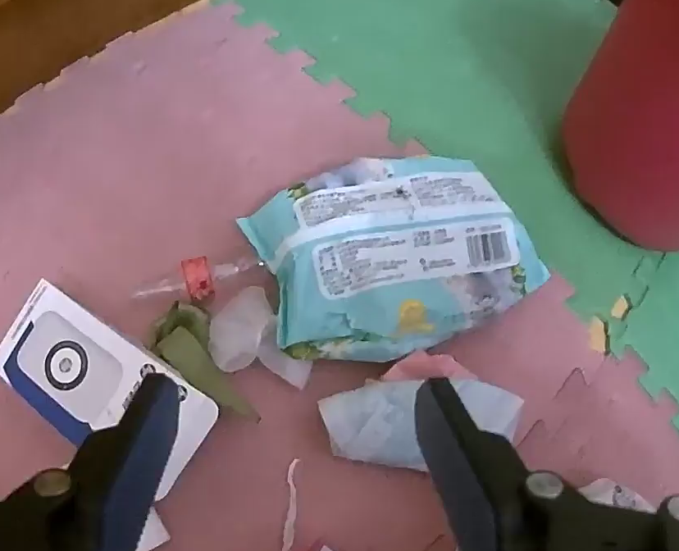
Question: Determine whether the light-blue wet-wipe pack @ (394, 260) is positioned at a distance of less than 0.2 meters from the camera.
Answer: No

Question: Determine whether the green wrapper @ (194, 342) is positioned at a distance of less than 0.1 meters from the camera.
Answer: No

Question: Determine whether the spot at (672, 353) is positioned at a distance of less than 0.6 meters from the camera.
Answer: Yes

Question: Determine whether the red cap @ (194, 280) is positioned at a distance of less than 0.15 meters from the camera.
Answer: No

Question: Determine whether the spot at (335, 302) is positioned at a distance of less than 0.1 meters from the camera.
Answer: No

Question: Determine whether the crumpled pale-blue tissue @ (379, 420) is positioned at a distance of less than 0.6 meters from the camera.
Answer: Yes

